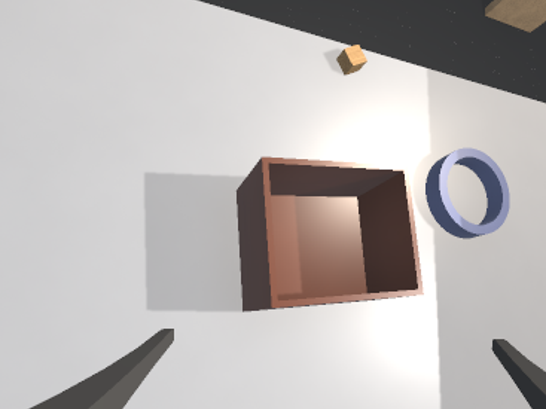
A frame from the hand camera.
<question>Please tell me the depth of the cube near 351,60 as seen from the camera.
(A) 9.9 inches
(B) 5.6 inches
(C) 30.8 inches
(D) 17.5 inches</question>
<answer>D</answer>
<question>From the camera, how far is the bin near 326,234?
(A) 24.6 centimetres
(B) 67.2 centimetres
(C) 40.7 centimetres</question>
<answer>C</answer>
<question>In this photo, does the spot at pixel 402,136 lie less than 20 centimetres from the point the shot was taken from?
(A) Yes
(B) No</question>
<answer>B</answer>
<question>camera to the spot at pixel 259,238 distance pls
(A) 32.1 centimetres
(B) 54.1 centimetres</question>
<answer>A</answer>
